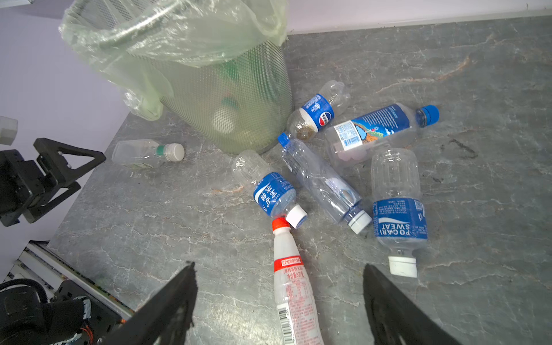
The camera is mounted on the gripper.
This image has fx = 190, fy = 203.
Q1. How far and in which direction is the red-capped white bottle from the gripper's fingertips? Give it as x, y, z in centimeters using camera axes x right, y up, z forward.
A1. (2.1, -11.2, 16.1)

